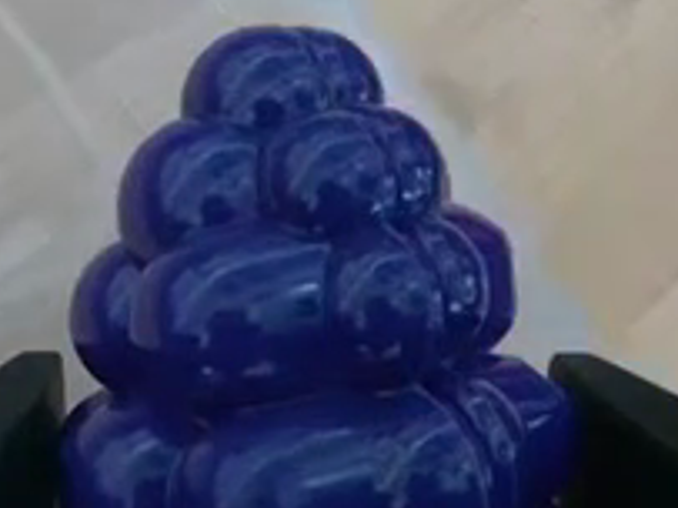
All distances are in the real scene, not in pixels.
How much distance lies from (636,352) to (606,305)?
0.034 feet

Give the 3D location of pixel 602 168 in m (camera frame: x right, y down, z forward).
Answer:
(0.050, -0.016, 0.213)

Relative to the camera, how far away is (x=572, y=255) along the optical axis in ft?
0.68

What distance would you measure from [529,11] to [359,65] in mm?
116

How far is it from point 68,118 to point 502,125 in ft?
0.27

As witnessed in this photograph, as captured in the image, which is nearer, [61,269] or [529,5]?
[61,269]

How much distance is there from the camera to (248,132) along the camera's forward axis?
100mm

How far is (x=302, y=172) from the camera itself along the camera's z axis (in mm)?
94

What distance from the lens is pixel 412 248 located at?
9.3cm

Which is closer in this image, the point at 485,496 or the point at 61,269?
the point at 485,496

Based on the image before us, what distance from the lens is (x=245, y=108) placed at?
0.10 m

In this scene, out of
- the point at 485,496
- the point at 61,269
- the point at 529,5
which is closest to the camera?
the point at 485,496

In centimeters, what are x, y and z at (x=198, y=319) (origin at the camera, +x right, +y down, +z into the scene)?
(-1.2, 0.5, 8.8)

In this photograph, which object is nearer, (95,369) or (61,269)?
(95,369)

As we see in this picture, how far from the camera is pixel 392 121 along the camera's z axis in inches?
3.92

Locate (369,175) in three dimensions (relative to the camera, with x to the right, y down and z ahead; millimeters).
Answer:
(2, -7, 95)

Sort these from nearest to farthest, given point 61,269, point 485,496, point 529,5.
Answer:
point 485,496 < point 61,269 < point 529,5

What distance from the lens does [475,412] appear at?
0.09m

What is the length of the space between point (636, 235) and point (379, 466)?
140 millimetres

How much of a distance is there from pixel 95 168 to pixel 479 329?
95mm

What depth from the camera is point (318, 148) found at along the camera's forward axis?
9.5cm

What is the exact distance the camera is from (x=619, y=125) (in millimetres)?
216
